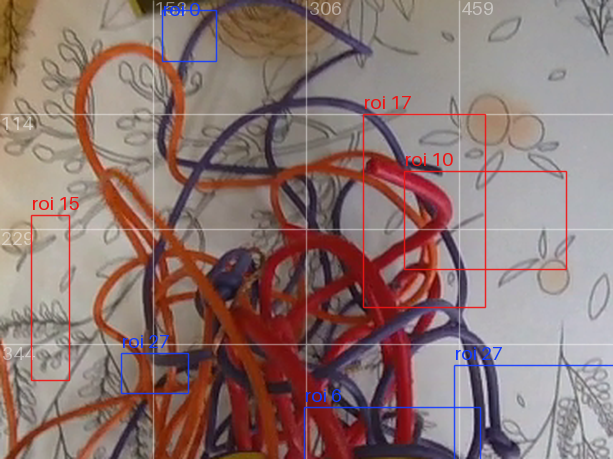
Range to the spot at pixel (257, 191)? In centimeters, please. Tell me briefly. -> Its depth is about 16.2 centimeters.
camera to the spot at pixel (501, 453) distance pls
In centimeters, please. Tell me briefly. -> It's about 15.1 centimeters away.
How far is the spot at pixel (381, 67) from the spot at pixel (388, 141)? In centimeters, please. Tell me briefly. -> 2.0 centimeters or so.
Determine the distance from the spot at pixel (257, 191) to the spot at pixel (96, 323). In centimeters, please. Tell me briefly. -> About 5.1 centimeters.
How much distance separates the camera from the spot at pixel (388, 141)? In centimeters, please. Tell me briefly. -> Looks like 16.3 centimeters.
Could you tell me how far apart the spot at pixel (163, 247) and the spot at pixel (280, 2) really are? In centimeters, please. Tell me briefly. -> approx 6.9 centimeters
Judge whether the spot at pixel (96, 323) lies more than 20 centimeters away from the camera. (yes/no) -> no
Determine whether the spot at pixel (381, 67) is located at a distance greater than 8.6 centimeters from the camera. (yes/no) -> yes
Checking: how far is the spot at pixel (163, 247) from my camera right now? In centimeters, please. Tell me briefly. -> Somewhere near 15.3 centimeters.
